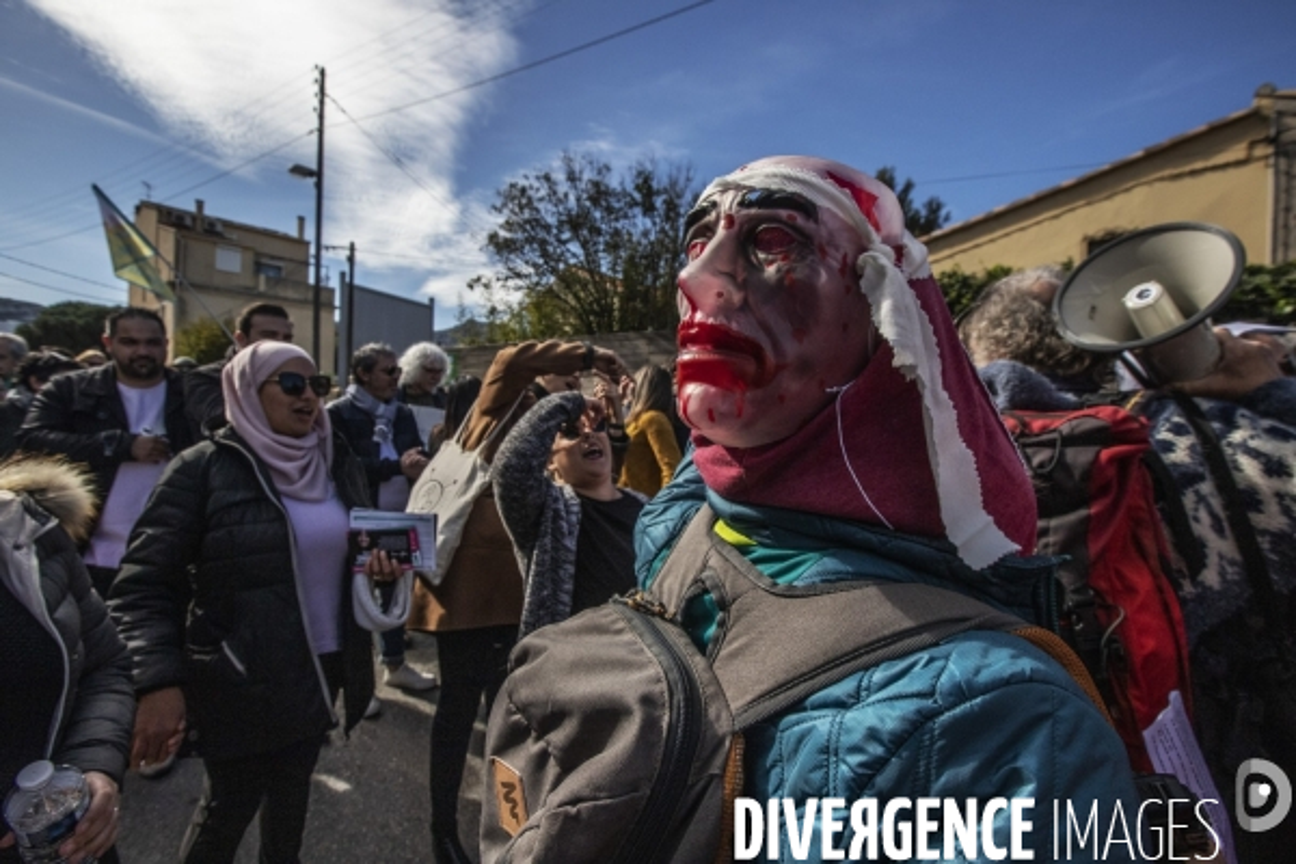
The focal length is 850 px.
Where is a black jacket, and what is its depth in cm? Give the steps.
Location: (234, 605)
Edges: (195, 450), (273, 748)
Span in pixels = √((273 - 195)² + (748 - 450)²) = 308 px
True span ≈ 63.3 cm
Distance = focal length × true span / span in pixels = 850 × 63.3 / 308 = 174.7 cm
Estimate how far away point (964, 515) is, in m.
0.86
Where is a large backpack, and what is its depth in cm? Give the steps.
Location: (1109, 558)
Edges: (1070, 411), (1148, 770)
Span in pixels = √((1148 - 1070)² + (770 - 411)²) = 367 px
True span ≈ 55.9 cm
Distance = focal length × true span / span in pixels = 850 × 55.9 / 367 = 129.5 cm
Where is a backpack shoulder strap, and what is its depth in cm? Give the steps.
Location: (804, 623)
Edges: (653, 597), (1020, 627)
Span in pixels = √((1020 - 653)² + (627 - 597)²) = 368 px
True span ≈ 35.2 cm
Distance = focal length × true span / span in pixels = 850 × 35.2 / 368 = 81.3 cm
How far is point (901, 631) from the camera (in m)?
0.78
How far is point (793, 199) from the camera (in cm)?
95.4
